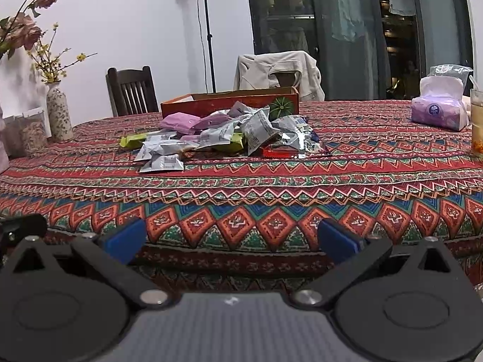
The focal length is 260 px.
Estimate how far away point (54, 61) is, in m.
0.665
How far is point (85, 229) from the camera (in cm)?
24.5
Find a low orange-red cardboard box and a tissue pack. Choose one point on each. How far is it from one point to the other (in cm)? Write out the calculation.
Low orange-red cardboard box: at (201, 105), depth ≈ 60.2 cm
Tissue pack: at (439, 105), depth ≈ 45.3 cm
Gap across the image ≈ 54.2 cm
Depth gap = 60.2 - 45.3 = 14.9 cm
Straight-line distance = √(gap across the image² + depth gap²) = √(54.2² + 14.9²) = 56.2 cm
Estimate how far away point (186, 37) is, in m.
2.137
